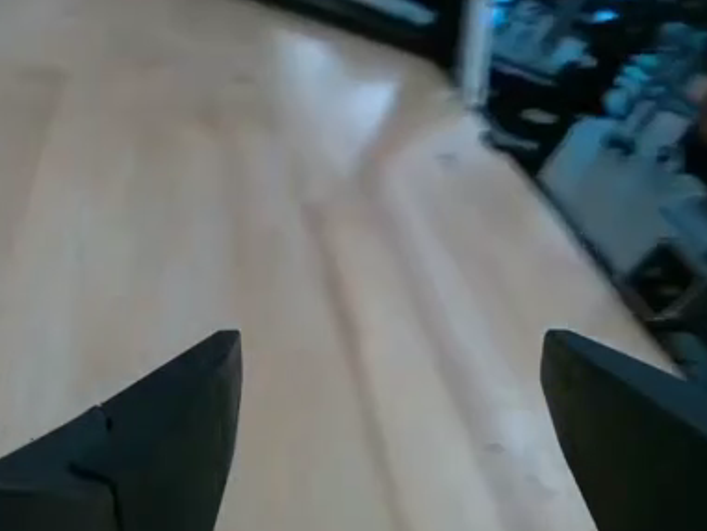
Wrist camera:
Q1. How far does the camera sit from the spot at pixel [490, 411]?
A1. 0.277 m.

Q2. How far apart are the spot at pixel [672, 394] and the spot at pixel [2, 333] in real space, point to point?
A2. 0.203 m.

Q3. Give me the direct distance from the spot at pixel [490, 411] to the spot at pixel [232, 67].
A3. 0.323 m.

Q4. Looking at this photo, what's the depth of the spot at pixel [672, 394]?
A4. 0.080 m.

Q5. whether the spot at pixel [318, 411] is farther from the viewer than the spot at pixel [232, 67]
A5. No.

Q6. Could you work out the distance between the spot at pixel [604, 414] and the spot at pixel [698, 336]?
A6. 0.340 m.

